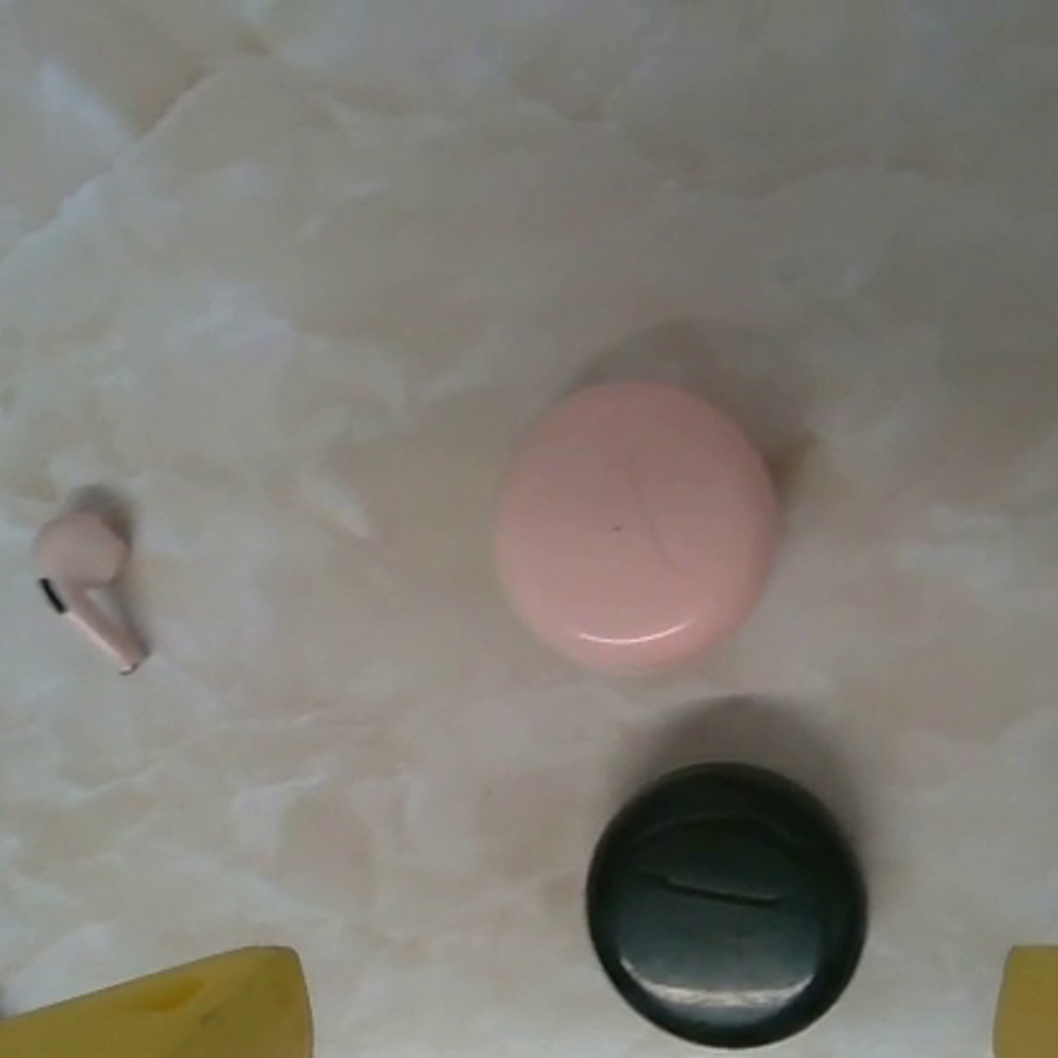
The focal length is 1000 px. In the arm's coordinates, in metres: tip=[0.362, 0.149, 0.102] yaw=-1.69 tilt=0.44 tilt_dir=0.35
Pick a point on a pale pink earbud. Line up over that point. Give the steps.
Pale pink earbud: pixel (79, 556)
Spot straight below the gripper: (745, 804)
Gap right in the picture ~ -0.132 m
Gap up in the picture ~ 0.042 m
Picture right, in the arm's axes = (cos(yaw), sin(yaw)) = (cos(-1.69), sin(-1.69)) = (-0.119, -0.993)
Picture up, in the arm's axes = (-sin(yaw), cos(yaw)) = (0.993, -0.119)
Move = gap right * picture right + gap up * picture up = -0.132 * (-0.119, -0.993) + 0.042 * (0.993, -0.119) = (0.057, 0.126) m
Goal = tip + move = (0.362, 0.149) + (0.057, 0.126) = (0.419, 0.275) m
Distance to move = sqrt(0.057**2 + 0.126**2) = 0.138 m
Lined up before the move (within 0.02 m)? 0.138 >= 0.02, so no
